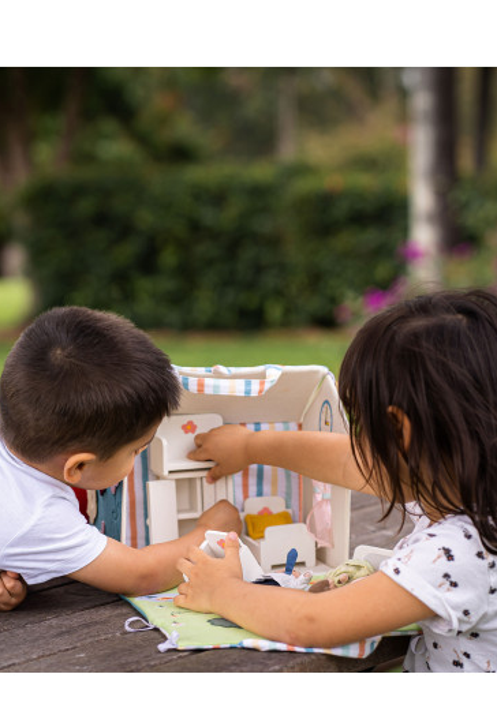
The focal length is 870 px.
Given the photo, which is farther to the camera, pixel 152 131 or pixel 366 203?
pixel 152 131

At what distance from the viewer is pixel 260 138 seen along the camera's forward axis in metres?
27.9

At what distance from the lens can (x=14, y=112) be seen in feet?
41.8

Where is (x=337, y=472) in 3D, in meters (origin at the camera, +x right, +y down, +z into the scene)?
(0.20, 0.25, 1.92)

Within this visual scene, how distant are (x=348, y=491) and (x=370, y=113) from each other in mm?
22034

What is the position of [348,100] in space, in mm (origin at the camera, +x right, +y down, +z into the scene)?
(3003, -7700, 26229)

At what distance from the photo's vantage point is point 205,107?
89.3 feet

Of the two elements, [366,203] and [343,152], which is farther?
[343,152]

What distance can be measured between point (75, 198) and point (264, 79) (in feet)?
53.1

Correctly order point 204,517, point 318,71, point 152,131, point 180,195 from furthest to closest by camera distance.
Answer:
point 318,71 → point 152,131 → point 180,195 → point 204,517

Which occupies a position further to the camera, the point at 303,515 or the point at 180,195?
the point at 180,195

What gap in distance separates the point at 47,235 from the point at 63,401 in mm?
8829

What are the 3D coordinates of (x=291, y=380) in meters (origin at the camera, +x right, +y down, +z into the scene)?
(0.10, 0.05, 2.06)

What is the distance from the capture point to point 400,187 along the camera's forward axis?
366 inches

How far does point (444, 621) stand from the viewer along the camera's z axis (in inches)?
57.6

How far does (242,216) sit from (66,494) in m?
8.43

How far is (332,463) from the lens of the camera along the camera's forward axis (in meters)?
1.93

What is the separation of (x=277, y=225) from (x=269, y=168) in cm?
76

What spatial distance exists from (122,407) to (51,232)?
8.84 meters

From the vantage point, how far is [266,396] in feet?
6.86

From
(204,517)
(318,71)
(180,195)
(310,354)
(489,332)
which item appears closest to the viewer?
(489,332)

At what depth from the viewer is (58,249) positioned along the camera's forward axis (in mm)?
10161

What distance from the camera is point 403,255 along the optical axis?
8832 millimetres
